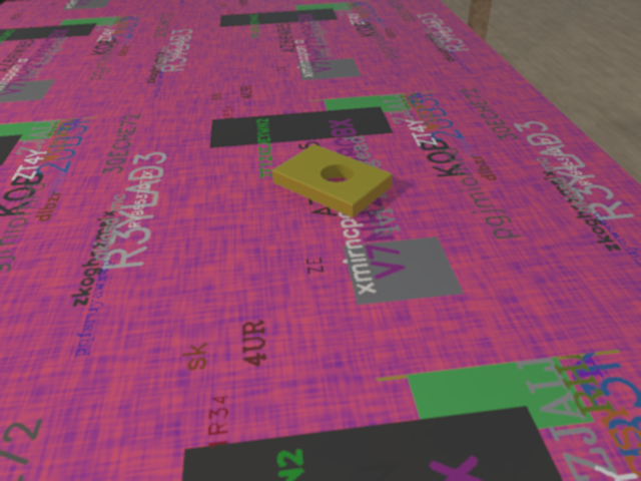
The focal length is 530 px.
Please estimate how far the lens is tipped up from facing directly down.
approximately 51°
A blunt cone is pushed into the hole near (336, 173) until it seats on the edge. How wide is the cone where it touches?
approximately 22 mm
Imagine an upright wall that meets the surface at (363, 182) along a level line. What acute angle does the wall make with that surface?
approximately 90°
